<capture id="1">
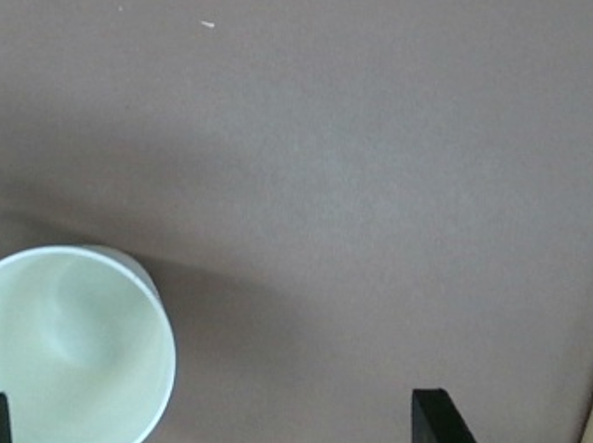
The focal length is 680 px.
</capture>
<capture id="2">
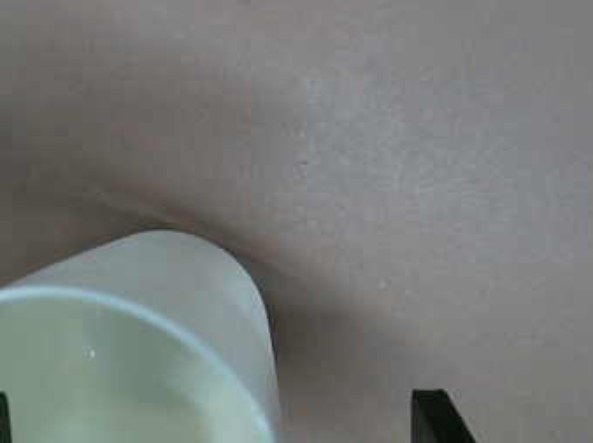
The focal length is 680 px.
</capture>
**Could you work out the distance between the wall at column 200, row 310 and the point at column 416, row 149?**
Around 9.4 cm

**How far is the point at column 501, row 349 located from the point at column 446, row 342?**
Around 1.7 cm

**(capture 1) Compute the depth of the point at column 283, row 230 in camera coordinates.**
Around 30.8 cm

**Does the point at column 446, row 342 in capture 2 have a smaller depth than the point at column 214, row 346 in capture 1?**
Yep

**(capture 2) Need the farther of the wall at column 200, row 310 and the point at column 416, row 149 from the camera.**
The point at column 416, row 149

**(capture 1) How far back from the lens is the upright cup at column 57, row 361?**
Around 29.3 cm

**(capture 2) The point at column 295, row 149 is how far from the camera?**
Around 19.7 cm

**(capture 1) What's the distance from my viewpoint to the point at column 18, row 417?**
Around 23.9 cm

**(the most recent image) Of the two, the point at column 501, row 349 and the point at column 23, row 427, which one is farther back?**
The point at column 501, row 349

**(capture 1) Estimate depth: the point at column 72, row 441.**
Around 23.7 cm

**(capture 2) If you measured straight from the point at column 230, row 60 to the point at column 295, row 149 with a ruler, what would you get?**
Around 3.2 cm

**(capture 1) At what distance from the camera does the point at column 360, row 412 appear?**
Around 32.0 cm

